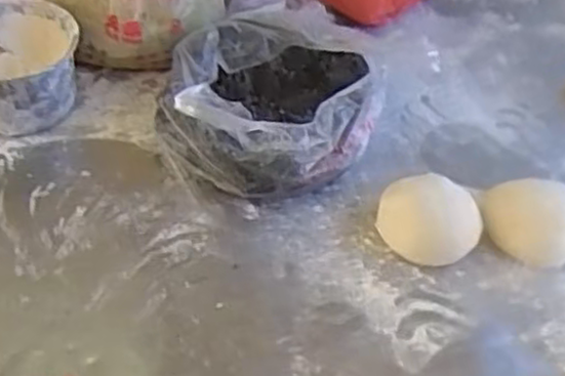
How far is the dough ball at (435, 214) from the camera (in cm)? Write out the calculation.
Edges: (375, 222), (483, 222)
Physical span: about 11.3 cm
Apparent span = 483 - 375 = 108 px
Focal length: about 730 px
Depth = focal length * physical span / apparent span = 730 * 11.3 / 108 = 76.4 cm
